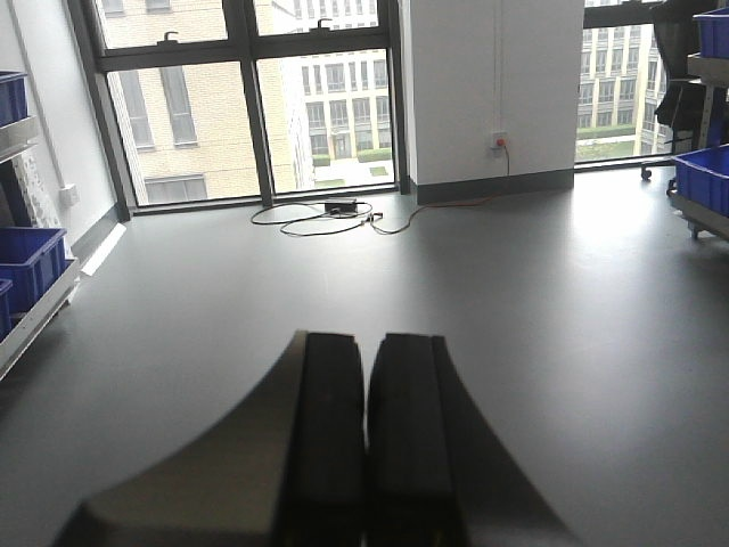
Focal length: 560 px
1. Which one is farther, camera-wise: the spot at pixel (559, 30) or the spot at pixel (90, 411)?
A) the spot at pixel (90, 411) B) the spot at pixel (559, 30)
B) the spot at pixel (559, 30)
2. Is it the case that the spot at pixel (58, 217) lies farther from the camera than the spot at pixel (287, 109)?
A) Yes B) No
B) No
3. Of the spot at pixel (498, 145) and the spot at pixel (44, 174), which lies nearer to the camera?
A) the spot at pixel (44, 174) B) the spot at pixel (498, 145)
A) the spot at pixel (44, 174)
